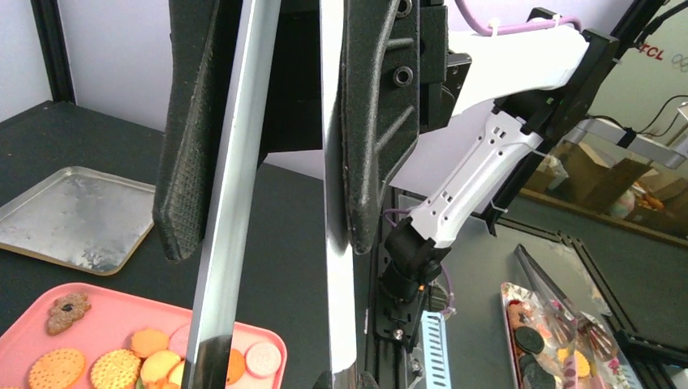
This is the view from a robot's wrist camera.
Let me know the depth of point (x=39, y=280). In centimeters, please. About 44.4 cm
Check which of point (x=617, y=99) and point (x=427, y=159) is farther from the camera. Point (x=617, y=99)
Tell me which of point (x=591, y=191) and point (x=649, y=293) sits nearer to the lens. Point (x=649, y=293)
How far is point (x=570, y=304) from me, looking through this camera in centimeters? About 65.2 cm
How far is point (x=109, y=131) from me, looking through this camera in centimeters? About 70.4 cm
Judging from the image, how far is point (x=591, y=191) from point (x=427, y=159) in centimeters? About 267.3 cm
